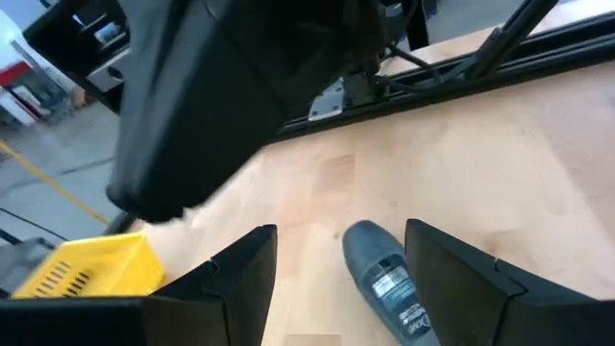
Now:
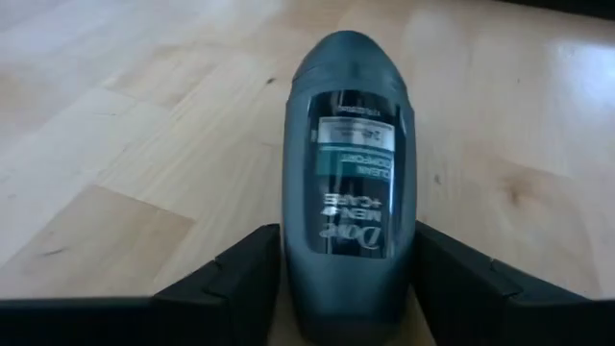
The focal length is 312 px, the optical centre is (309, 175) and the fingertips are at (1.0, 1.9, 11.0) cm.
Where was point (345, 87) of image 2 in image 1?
[377, 262]
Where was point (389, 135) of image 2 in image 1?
[402, 270]
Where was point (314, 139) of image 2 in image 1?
[377, 297]
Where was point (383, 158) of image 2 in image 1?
[407, 282]
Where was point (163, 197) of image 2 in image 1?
[318, 328]
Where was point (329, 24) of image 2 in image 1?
[349, 178]
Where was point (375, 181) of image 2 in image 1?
[411, 296]
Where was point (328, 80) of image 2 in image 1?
[367, 262]
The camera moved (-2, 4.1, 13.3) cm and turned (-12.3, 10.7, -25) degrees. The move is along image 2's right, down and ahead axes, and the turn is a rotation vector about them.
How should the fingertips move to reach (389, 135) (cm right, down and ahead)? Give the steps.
Match in image 1: (402, 270)
Lens distortion: small
With the camera's turn undone = (402, 270) rotated by (12.3, -10.7, 25) degrees = (309, 216)
Shift in y = 216 − 135 = 81 px
Pixels from centre = 216 − 175 = 41 px
Depth = (focal length × move down − pixels from centre × move ahead) / shift = (312 × 4.1 − 41 × 13.3) / 81 = (1279.2 − 545.3) / 81 = 733.9 / 81 = 9.1 cm
Right of the camera = (x − centre x) × depth / focal length = (389 − 309) × 9.1 / 312 = 2.3 cm
Down from the camera = (y − centre y) × depth / focal length = (135 − 175) × 9.1 / 312 = -1.2 cm
From the fingertips = (right, down, depth) − fingertips = (2.3, -1.2, 9.1) − (1.0, 1.9, 11.0) = (1.3, -3.1, -1.9) cm
Between the fingers? no
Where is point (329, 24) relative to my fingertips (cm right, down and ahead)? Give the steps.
Match in image 1: (349, 178)
Lens distortion: small
With the camera's turn undone = (349, 178) rotated by (12.3, -10.7, 25) degrees = (302, 117)
Shift in y = 117 − 24 = 93 px
Pixels from centre = 117 − 175 = -58 px
Depth = (focal length × move down − pixels from centre × move ahead) / shift = (312 × 4.1 − (-58) × 13.3) / 93 = (1279.2 − (-771.4)) / 93 = 2050.6 / 93 = 22.0 cm
Right of the camera ≈ 1.4 cm
Down from the camera ≈ -10.8 cm
From the fingertips = (right, down, depth) − fingertips = (1.4, -10.8, 22.0) − (1.0, 1.9, 11.0) = (0.4, -12.7, 11.0) cm
Between the fingers? no
